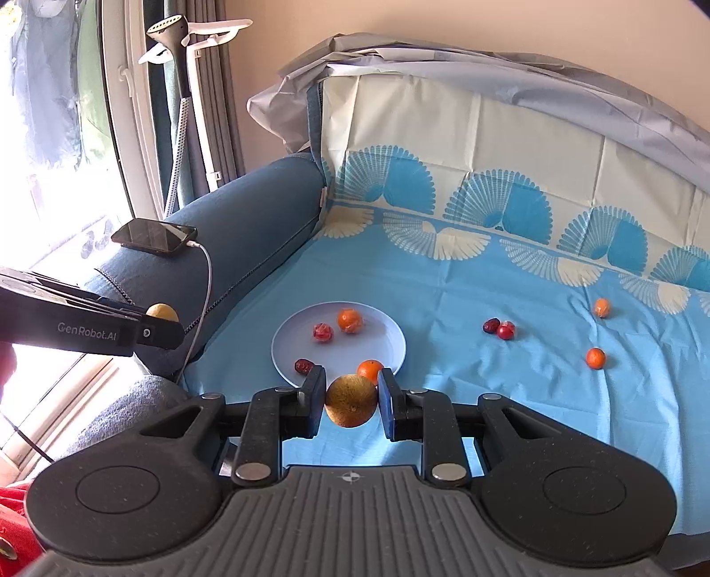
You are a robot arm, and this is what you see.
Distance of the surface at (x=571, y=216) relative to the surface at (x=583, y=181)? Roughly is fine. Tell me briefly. About 96 mm, straight-line.
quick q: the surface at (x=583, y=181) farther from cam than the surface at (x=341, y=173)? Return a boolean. false
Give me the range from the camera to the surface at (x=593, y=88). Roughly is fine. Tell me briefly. About 515 mm.
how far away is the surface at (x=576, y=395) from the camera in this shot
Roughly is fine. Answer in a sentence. That's 409 mm.
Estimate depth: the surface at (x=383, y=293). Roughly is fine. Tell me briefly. About 632 mm from the camera.
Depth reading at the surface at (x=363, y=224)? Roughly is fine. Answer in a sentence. It's roughly 846 mm from the lens.
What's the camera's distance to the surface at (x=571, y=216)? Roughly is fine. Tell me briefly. 669 mm.
